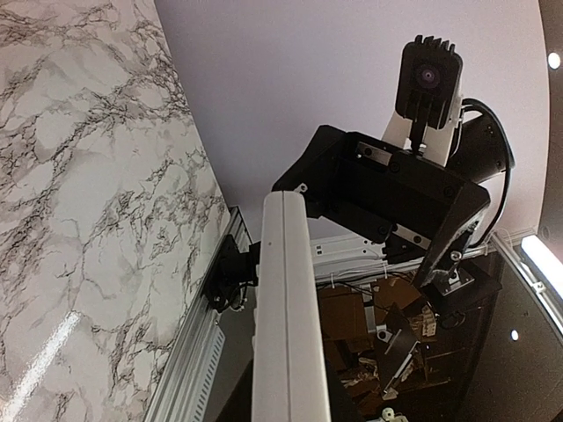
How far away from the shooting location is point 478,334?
3.252 m

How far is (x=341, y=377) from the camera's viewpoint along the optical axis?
3056 mm

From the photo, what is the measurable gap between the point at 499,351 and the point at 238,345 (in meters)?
3.907

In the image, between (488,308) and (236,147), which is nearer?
(236,147)

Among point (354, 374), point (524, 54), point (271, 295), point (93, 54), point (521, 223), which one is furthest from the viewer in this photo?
point (354, 374)

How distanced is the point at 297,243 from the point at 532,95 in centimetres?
86.4

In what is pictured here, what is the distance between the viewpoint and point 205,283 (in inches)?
21.24

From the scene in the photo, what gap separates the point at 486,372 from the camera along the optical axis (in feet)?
10.169

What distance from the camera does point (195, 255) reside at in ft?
1.755

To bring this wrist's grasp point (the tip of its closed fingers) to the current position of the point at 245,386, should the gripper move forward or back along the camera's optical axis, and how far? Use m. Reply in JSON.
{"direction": "back", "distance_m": 0.025}

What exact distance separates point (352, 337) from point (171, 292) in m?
2.608

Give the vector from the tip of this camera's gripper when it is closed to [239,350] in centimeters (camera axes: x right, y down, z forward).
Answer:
(-10.6, 24.1, 51.3)

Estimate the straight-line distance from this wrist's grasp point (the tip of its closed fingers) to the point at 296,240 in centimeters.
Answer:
4.6

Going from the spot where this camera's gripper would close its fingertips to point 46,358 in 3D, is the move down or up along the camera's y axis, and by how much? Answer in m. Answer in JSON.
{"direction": "down", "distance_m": 0.080}

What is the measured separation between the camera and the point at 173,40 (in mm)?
567

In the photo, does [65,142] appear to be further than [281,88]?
No

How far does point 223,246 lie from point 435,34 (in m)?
0.689

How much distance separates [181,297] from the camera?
1.490ft

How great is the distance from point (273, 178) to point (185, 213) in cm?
27.3

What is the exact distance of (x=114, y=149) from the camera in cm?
36.2

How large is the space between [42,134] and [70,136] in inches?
1.72

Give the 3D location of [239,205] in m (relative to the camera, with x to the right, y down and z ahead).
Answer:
(-0.125, -0.031, 0.779)

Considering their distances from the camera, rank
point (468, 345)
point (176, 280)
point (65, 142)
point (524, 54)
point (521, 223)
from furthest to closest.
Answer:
1. point (468, 345)
2. point (521, 223)
3. point (524, 54)
4. point (176, 280)
5. point (65, 142)

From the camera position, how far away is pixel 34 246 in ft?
0.708

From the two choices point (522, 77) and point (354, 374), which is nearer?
point (522, 77)

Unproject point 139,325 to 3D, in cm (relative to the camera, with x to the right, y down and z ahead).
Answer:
(-19.5, 14.3, 34.1)

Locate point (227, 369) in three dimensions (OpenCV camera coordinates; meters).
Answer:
(-0.118, 0.303, 0.530)
